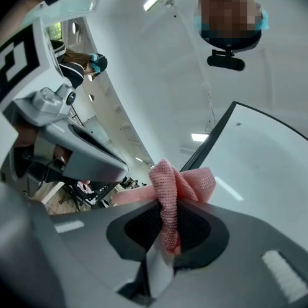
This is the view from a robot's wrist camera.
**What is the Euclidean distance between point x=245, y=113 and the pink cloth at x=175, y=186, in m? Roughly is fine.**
0.4 metres

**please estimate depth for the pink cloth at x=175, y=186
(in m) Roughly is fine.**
0.1 metres

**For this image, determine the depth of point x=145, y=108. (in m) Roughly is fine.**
2.4 metres

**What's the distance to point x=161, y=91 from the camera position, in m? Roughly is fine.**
2.5 metres

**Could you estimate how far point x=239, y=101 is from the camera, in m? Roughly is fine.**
1.4 metres

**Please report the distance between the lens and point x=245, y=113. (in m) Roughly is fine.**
0.2 metres

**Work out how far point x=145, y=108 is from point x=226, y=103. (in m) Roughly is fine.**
2.1 metres

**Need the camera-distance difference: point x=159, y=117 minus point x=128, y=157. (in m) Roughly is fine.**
-3.9 metres

